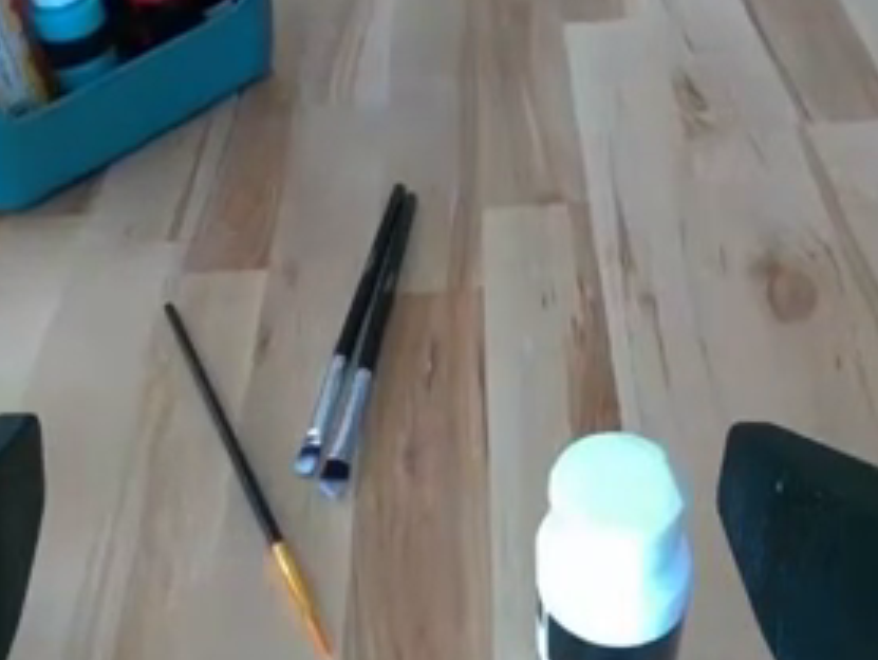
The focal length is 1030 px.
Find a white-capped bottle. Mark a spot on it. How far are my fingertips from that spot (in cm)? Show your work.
Where the fingertips would meet: pixel (389, 486), depth ≈ 11.0 cm
White-capped bottle: pixel (610, 537), depth ≈ 20.7 cm
Forward = object depth − fingertip depth = 20.7 − 11.0 = 9.7 cm
Right of the fingertips ≈ 5.4 cm
Down from the fingertips ≈ 2.8 cm
Straight-line distance = √(forward² + right² + down²) = √(9.7² + 5.4² + 2.8²) = 11.4 cm
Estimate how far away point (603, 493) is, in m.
0.21
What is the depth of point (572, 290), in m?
0.39
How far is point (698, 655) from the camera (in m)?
0.28
